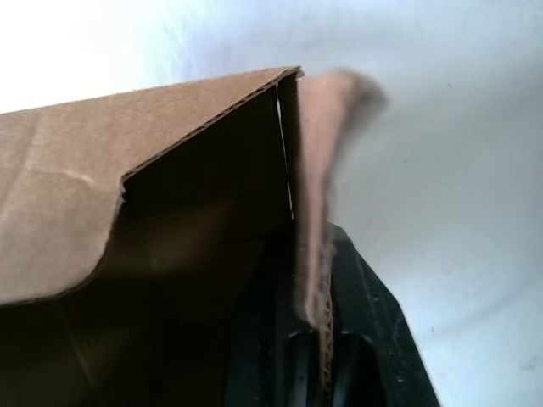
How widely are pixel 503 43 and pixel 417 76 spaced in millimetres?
49

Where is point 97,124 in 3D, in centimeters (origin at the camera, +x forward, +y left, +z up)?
(6.4, 3.4, 1.5)

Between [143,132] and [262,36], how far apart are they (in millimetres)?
108

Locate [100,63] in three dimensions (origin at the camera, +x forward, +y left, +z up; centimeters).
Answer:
(14.0, 7.2, 5.8)

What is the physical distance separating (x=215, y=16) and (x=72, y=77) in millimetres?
66

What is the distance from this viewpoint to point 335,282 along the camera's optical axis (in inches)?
2.68

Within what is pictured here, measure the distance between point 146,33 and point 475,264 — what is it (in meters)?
0.191

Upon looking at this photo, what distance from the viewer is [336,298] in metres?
0.065

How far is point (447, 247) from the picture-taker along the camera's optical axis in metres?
0.166

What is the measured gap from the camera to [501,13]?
160 mm

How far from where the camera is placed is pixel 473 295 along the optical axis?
0.170 meters

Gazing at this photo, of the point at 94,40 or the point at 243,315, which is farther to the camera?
the point at 94,40

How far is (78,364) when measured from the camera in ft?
0.348

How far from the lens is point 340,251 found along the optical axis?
0.075 m

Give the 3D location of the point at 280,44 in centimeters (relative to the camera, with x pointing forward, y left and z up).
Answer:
(14.9, -0.4, 6.9)

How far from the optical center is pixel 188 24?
14.4cm

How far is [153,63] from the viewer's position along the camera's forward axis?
0.469ft

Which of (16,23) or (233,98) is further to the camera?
(16,23)

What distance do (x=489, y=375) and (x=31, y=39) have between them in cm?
26.9

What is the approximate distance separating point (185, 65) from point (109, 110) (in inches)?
3.48
